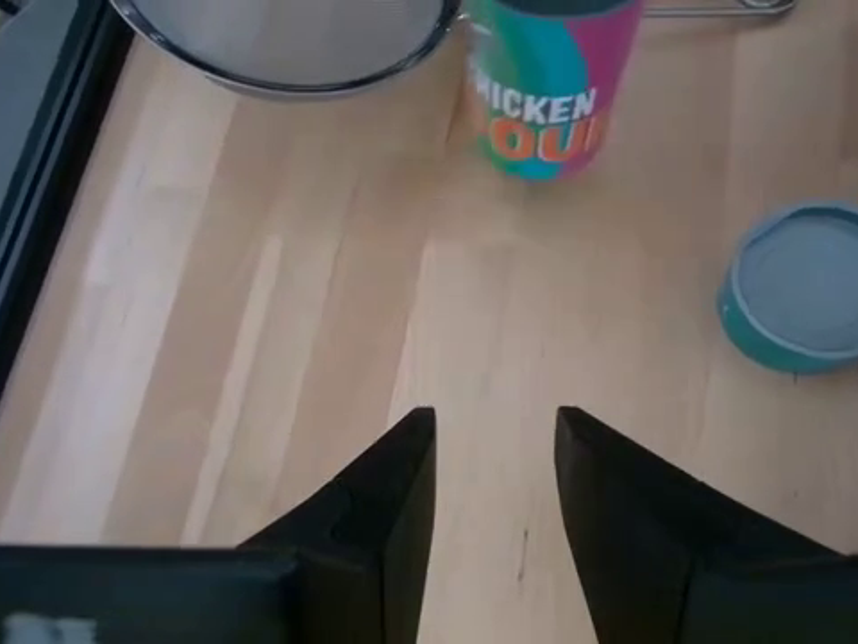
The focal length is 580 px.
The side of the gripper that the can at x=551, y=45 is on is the right.
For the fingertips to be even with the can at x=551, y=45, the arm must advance 114 millimeters.
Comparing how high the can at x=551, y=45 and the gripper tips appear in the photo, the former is higher.
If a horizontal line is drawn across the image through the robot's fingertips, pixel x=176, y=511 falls below it.
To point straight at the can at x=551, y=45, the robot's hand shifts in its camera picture up.
